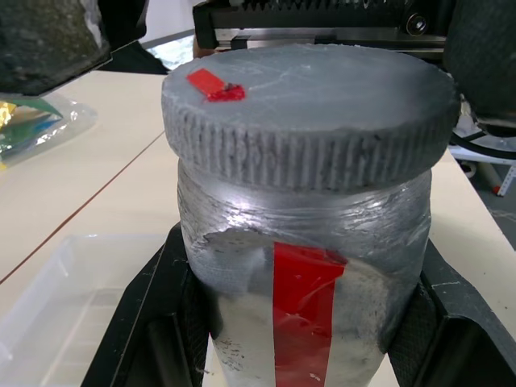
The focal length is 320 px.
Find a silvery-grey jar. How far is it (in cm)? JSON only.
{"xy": [305, 283], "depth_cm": 5.6}
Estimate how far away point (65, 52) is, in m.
0.056
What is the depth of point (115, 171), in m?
0.333
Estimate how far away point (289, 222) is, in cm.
5.2
